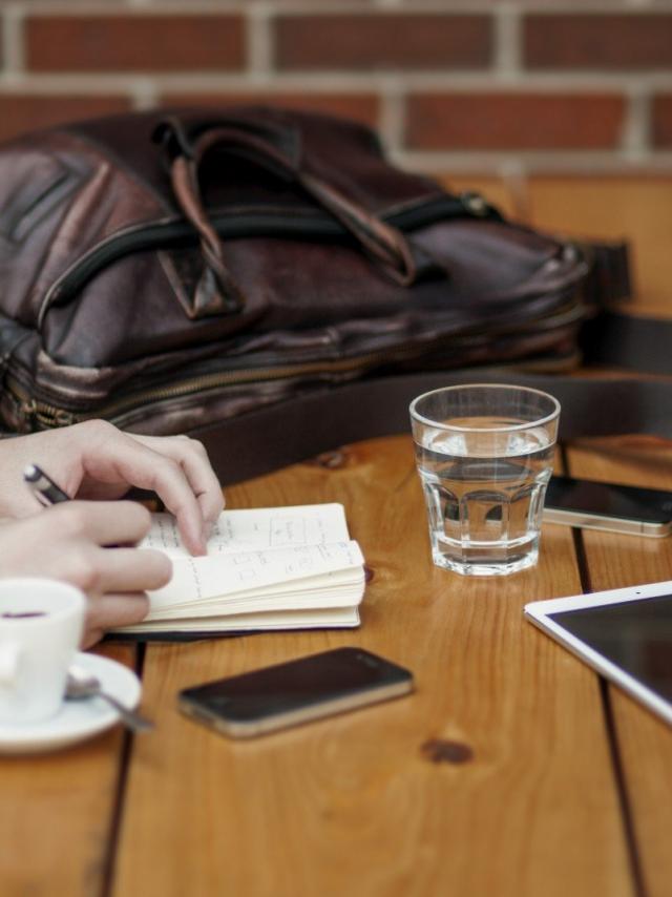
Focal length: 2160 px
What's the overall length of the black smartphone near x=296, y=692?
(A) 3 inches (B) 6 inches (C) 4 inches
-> (C) 4 inches
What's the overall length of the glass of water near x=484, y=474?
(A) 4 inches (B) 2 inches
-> (A) 4 inches
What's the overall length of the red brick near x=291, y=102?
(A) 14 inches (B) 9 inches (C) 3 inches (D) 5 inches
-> (B) 9 inches
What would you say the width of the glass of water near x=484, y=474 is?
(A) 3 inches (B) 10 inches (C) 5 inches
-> (A) 3 inches
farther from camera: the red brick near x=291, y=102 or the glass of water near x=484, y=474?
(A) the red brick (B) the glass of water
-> (A) the red brick
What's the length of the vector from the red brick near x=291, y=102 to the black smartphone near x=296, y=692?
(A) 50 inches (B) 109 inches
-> (A) 50 inches
